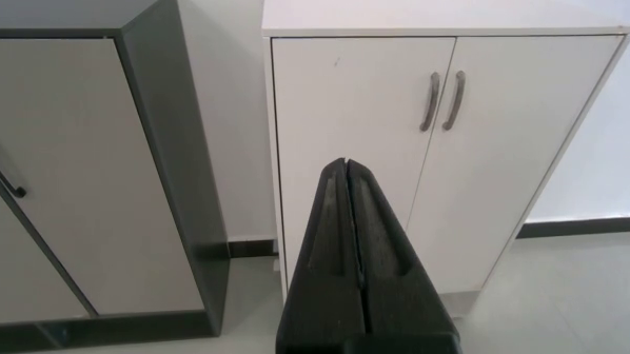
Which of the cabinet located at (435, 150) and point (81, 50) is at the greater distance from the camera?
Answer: The cabinet located at (435, 150)
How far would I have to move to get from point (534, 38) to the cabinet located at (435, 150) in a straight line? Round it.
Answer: ~0.19 meters
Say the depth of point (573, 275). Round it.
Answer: ~0.96 meters
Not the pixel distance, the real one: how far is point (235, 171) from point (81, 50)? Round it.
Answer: ~0.46 meters
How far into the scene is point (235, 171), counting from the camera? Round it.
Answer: ~0.84 meters
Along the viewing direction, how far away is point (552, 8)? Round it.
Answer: ~0.50 meters
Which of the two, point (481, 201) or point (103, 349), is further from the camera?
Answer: Point (103, 349)
